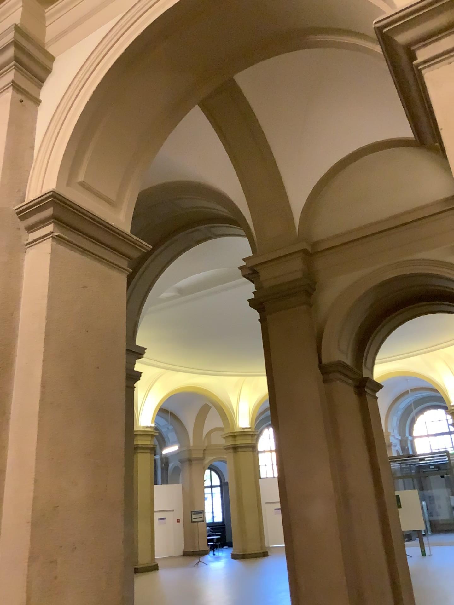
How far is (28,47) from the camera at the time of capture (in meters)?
2.89

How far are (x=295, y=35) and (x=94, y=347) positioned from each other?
1913 mm

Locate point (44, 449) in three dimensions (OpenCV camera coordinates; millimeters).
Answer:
(-753, 636, 2096)

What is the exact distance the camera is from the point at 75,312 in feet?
8.18

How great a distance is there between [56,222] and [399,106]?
167 centimetres

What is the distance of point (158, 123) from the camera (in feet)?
9.81

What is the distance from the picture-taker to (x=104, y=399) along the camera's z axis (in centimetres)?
247

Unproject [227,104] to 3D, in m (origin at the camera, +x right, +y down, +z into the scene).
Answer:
(0.01, -1.13, 2.96)

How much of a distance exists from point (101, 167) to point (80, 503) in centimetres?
173

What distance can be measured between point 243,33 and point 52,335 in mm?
1843

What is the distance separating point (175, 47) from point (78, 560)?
2.52 meters

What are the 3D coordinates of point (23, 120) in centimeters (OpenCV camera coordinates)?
(-112, -97, 279)

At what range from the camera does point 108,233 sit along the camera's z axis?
279 centimetres

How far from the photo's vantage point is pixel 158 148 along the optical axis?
310 centimetres

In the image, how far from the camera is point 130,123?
113 inches

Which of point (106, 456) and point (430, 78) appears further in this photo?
point (106, 456)

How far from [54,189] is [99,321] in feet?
2.33

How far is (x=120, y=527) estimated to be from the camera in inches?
91.3

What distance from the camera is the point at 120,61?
8.59 ft
